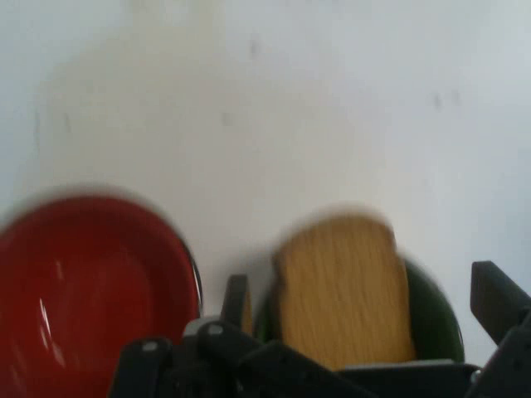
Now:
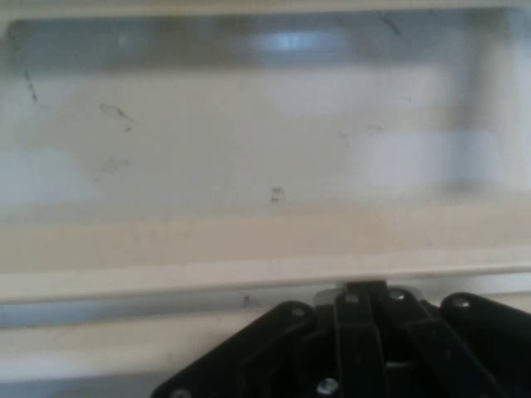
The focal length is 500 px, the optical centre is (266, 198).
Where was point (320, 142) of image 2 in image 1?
[290, 12]
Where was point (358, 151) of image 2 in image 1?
[318, 23]
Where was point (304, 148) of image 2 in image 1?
[277, 15]
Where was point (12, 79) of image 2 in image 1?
out of view
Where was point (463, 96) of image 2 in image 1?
out of view
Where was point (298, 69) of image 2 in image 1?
out of view
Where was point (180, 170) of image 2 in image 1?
[180, 15]
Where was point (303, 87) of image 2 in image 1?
out of view
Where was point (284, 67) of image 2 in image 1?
out of view
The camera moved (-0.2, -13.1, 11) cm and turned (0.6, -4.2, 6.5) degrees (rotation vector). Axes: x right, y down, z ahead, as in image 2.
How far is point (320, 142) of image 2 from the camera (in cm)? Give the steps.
In image 1: (290, 12)
Lens distortion: small
Corrected for the turn = (290, 12) rotated by (-0.6, 4.2, -6.5) degrees = (306, 13)
Shift in y = 13 - 142 = -129 px
Pixels from centre = 13 - 198 = -185 px
Depth = (focal length * move down - pixels from centre * move ahead) / shift = (500 * (-13.1) - (-185) * 11) / (-129) = (-6550 - (-2035)) / (-129) = -4515 / (-129) = 35.0 cm
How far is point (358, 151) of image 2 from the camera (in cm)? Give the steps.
In image 1: (318, 23)
Lens distortion: small
Corrected for the turn = (318, 23) rotated by (-0.6, 4.2, -6.5) degrees = (335, 20)
Shift in y = 20 - 151 = -131 px
Pixels from centre = 20 - 198 = -178 px
Depth = (focal length * move down - pixels from centre * move ahead) / shift = (500 * (-13.1) - (-178) * 11) / (-131) = (-6550 - (-1958)) / (-131) = -4592 / (-131) = 35.1 cm
